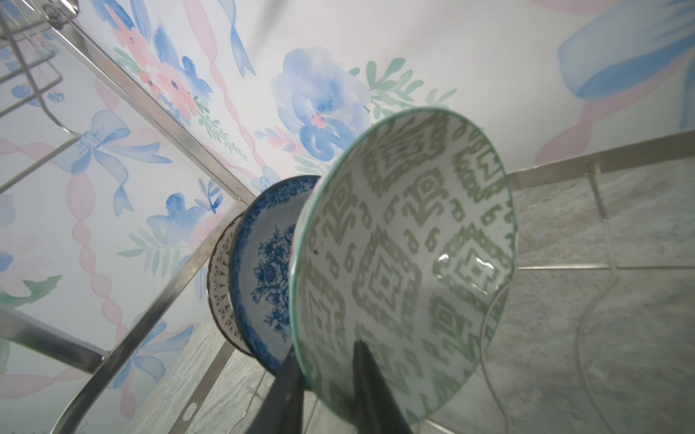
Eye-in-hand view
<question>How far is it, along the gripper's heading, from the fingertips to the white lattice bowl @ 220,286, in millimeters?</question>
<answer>67 millimeters</answer>
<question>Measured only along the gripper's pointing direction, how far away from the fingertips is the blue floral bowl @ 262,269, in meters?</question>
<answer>0.064 meters</answer>
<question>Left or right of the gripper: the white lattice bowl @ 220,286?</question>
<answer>Left</answer>
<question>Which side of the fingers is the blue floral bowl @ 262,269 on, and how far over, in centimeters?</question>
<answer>4.6 centimeters to the left</answer>
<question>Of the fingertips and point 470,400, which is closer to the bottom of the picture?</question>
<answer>Point 470,400</answer>
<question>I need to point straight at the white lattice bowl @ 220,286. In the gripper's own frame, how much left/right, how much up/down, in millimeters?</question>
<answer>78 millimeters to the left / 27 millimeters down</answer>
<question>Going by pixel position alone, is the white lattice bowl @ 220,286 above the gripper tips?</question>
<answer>Yes</answer>
